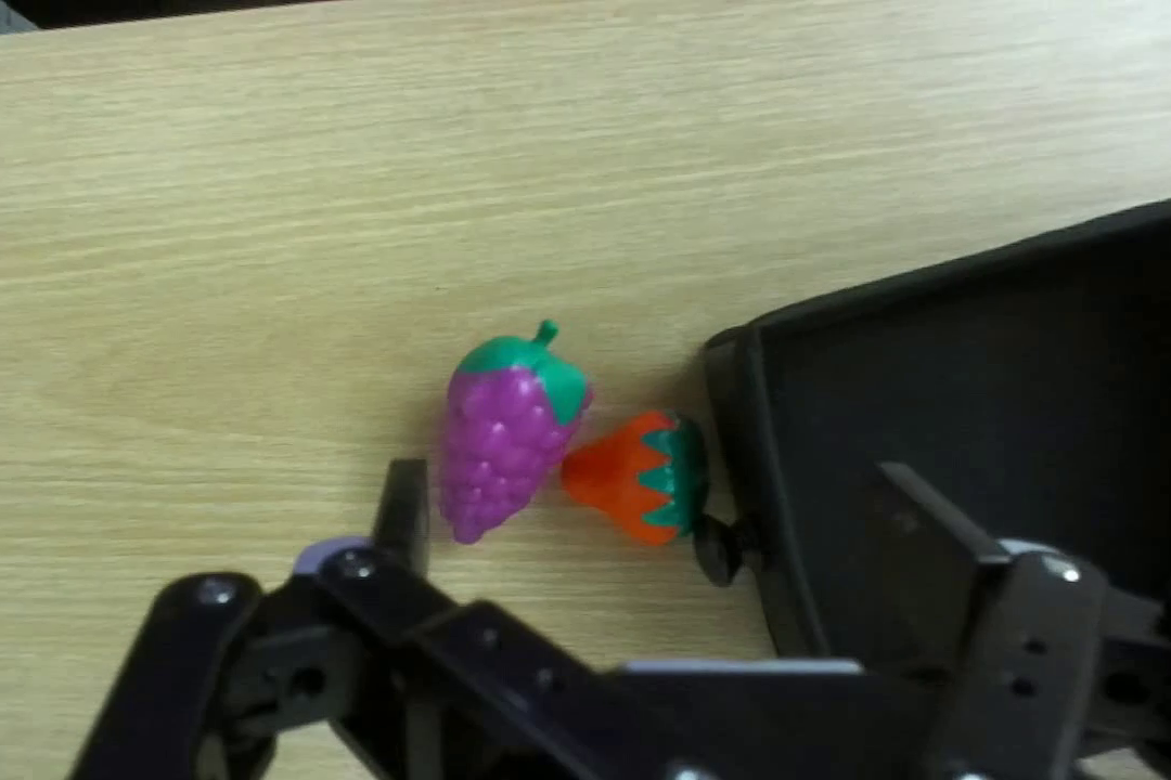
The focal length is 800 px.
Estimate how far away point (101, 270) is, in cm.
30.8
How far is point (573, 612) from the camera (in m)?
0.296
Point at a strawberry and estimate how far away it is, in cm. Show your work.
Pixel: (629, 482)
Edge pixels: (596, 438), (702, 507)
Span in pixels = √((702 − 596)² + (507 − 438)²) = 126 px
Physical span ≈ 4.1 cm
Distance = focal length × physical span / span in pixels = 800 × 4.1 / 126 = 26.0 cm
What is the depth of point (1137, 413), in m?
0.273
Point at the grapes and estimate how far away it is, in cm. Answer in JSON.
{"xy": [501, 446], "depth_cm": 24.3}
